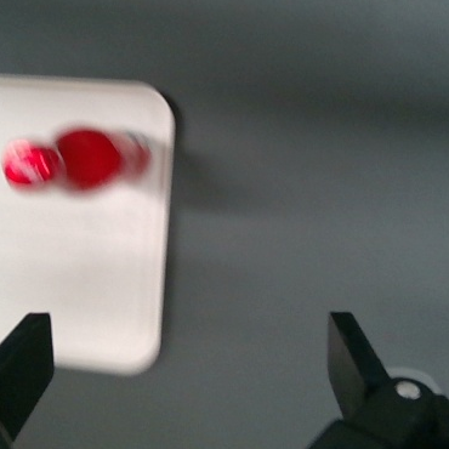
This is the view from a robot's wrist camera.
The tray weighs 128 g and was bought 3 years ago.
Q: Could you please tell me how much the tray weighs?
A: The tray weighs 128 g.
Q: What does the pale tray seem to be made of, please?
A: It seems to be made of smooth plastic.
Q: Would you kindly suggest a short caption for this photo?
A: Gripper above a tray and red object
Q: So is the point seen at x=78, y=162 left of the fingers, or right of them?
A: Should be left.
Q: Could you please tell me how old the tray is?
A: Can't tell from the photo.
